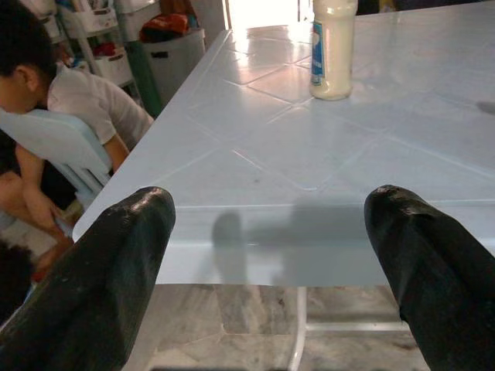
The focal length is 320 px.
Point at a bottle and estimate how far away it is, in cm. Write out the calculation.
Position in the image: (332, 46)
Edges: (310, 49), (353, 50)
Size in the image = √((353 - 310)² + (50 - 49)²) = 43 px
True size ≈ 4.4 cm
Depth = focal length · true size / size in the image = 320 · 4.4 / 43 = 32.7 cm
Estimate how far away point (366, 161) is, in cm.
25.4
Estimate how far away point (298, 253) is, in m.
0.191
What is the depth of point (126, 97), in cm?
91.2
